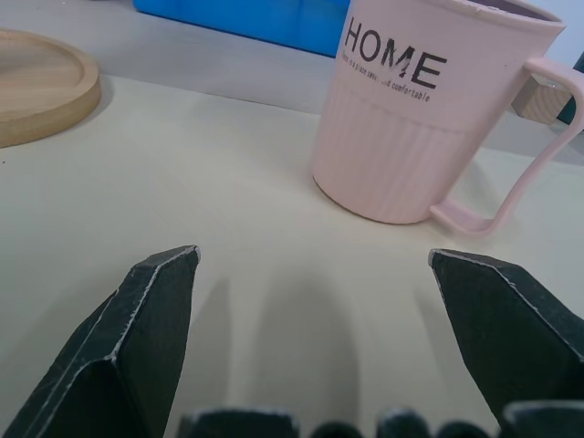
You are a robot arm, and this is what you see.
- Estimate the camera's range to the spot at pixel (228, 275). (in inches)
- 5.2 in
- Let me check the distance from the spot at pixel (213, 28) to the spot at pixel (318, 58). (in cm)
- 11.8 cm
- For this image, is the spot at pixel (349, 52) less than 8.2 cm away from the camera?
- no
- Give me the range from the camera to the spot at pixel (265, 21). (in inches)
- 14.6 in
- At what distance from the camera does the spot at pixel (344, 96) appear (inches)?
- 6.3 in
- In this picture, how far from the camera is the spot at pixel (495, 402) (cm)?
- 7.4 cm
